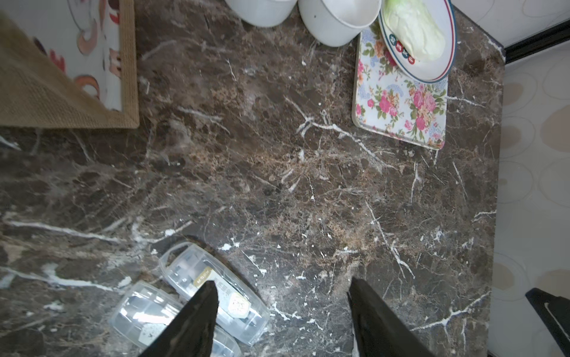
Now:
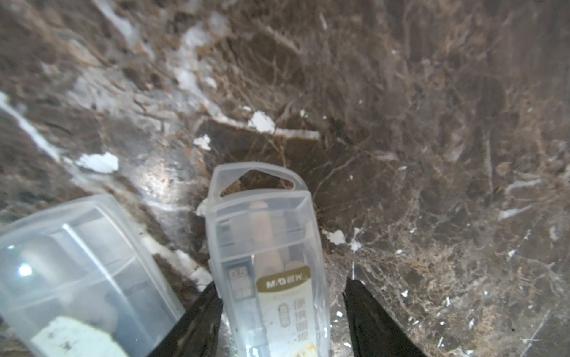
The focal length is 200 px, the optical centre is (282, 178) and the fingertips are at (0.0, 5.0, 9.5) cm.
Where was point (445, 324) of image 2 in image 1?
[315, 245]
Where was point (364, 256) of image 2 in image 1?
[244, 245]
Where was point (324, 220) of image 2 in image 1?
[216, 244]
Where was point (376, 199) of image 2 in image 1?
[230, 223]
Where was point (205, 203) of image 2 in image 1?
[163, 270]
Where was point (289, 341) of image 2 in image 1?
[224, 297]
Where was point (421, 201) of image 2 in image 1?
[249, 211]
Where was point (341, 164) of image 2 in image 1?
[206, 223]
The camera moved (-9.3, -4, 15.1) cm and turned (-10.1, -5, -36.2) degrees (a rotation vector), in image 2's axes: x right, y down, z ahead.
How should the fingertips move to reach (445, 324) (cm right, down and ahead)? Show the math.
Same point in image 1: (315, 245)
Lens distortion: small
Without the rotation = (315, 245) rotated by (10.1, 5, 36.2) degrees = (296, 222)
Shift in x = 296 − 445 = -149 px
Pixels from centre = 296 − 282 = 14 px
Depth = (focal length × move right − pixels from centre × move ahead) ÷ shift = (200 × (-9.3) − 14 × 15.1) ÷ (-149) = (-1860 − 211.4) ÷ (-149) = -2071.4 ÷ (-149) = 13.9 cm
Right of the camera ≈ 11.3 cm
Down from the camera ≈ 9.5 cm
From the fingertips = (right, down, depth) − fingertips = (11.3, 9.5, 13.9) − (0.0, 5.0, 9.5) = (11.3, 4.5, 4.4) cm
Between the fingers? no
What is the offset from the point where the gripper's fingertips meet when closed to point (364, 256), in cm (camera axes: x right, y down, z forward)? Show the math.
Same point in image 1: (244, 245)
Lens distortion: small
Without the rotation = (244, 245) rotated by (10.1, 5, 36.2) degrees = (242, 181)
Shift in x = 242 − 364 = -122 px
Pixels from centre = 242 − 282 = -40 px
Depth = (focal length × move right − pixels from centre × move ahead) ÷ shift = (200 × (-9.3) − (-40) × 15.1) ÷ (-122) = (-1860 − (-604)) ÷ (-122) = -1256 ÷ (-122) = 10.3 cm
Right of the camera ≈ 4.2 cm
Down from the camera ≈ 3.7 cm
From the fingertips = (right, down, depth) − fingertips = (4.2, 3.7, 10.3) − (0.0, 5.0, 9.5) = (4.2, -1.3, 0.8) cm
Between the fingers? maybe
